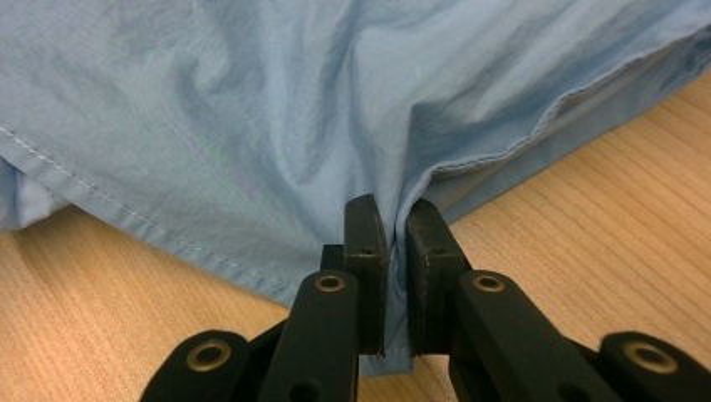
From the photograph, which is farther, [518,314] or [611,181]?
[611,181]

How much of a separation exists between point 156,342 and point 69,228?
0.061m

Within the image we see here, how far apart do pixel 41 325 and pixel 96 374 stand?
0.097 feet

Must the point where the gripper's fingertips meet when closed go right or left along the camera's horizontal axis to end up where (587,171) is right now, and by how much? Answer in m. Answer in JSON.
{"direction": "right", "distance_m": 0.082}

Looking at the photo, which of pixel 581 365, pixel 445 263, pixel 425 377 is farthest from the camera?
pixel 425 377

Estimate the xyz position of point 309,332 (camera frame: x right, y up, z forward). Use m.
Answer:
(-0.007, -0.021, 0.057)

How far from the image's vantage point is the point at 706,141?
0.144 metres

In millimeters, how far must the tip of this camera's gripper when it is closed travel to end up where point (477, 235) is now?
41

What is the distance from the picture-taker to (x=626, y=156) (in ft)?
0.469

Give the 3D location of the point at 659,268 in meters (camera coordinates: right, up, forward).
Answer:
(0.109, -0.024, 0.129)

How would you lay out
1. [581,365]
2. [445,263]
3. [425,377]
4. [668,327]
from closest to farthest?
[581,365] → [445,263] → [425,377] → [668,327]

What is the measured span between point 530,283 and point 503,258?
1.2 centimetres

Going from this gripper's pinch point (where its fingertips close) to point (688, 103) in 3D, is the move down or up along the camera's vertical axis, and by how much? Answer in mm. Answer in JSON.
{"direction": "up", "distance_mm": 47}

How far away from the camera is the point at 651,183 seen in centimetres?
14.0

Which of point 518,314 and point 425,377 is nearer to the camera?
point 518,314

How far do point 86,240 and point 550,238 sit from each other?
180 mm

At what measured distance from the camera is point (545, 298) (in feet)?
0.419

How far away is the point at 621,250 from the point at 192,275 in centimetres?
15.6

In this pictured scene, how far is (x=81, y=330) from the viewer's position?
0.432ft

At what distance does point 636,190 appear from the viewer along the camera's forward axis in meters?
0.140

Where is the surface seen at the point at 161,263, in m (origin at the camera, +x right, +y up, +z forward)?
(-0.073, -0.024, 0.138)

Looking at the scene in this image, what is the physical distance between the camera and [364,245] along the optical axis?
8.1 centimetres

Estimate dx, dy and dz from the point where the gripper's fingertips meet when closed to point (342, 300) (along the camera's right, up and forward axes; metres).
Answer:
(-0.011, -0.011, -0.048)

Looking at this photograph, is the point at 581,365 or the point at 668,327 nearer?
the point at 581,365

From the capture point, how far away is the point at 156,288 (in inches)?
5.37

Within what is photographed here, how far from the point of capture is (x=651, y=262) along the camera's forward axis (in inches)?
5.12

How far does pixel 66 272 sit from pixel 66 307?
0.014m
